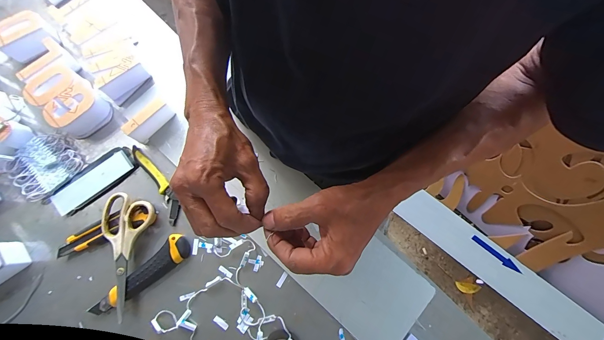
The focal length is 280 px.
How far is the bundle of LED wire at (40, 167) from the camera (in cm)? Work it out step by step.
Edges: (15, 186), (71, 139)
Physical span parallel to the image plane ≈ 12.5 cm
Apparent span = √((71 − 15)² + (186 − 139)²) = 73 px
Distance = focal length × physical span ÷ apparent span = 280 × 12.5 ÷ 73 = 47.9 cm
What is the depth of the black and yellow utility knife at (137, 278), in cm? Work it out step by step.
Edges: (97, 315), (184, 236)
Physical span parallel to the image plane ≈ 18.4 cm
Apparent span = √((184 − 97)² + (315 − 236)²) = 118 px
Distance = focal length × physical span ÷ apparent span = 280 × 18.4 ÷ 118 = 43.7 cm
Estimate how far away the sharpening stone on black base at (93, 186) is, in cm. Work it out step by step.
Edges: (54, 207), (131, 154)
Physical span parallel to the image plane ≈ 15.9 cm
Apparent span = √((131 − 54)² + (207 − 154)²) = 93 px
Distance = focal length × physical span ÷ apparent span = 280 × 15.9 ÷ 93 = 47.9 cm
